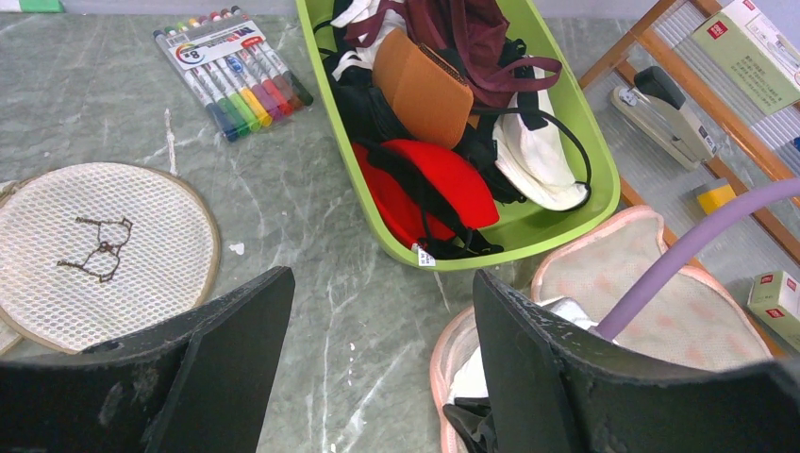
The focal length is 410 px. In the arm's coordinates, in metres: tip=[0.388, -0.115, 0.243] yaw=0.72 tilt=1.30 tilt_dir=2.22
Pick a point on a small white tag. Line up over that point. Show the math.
Small white tag: pixel (425, 261)
Where the gripper would land: (323, 348)
Gap right in the image ≈ 0.068 m
Gap up in the image ≈ 0.060 m
Image right, in the arm's axes = (cos(yaw), sin(yaw)) = (cos(0.72), sin(0.72)) = (0.752, 0.659)
Image up, in the arm's axes = (-sin(yaw), cos(yaw)) = (-0.659, 0.752)
Move = gap right × image right + gap up × image up = 0.068 × (0.752, 0.659) + 0.060 × (-0.659, 0.752) = (0.012, 0.090) m
New position = tip + move = (0.388, -0.115) + (0.012, 0.090) = (0.400, -0.025) m
Distance to move = √(0.012² + 0.090²) = 0.091 m
Lined up before the move (within 0.02 m)? 0.091 ≥ 0.02, so no
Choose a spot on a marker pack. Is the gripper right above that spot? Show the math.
Marker pack: pixel (251, 93)
Where the gripper would land: (323, 348)
Gap right in the image ≈ -0.095 m
Gap up in the image ≈ 0.242 m
Image right, in the arm's axes = (cos(yaw), sin(yaw)) = (cos(0.72), sin(0.72)) = (0.752, 0.659)
Image up, in the arm's axes = (-sin(yaw), cos(yaw)) = (-0.659, 0.752)
Move = gap right × image right + gap up × image up = -0.095 × (0.752, 0.659) + 0.242 × (-0.659, 0.752) = (-0.231, 0.119) m
New position = tip + move = (0.388, -0.115) + (-0.231, 0.119) = (0.157, 0.004) m
Distance to move = √((-0.231)² + 0.119²) = 0.260 m
Lined up (within 0.02 m)? 0.260 ≥ 0.02, so no
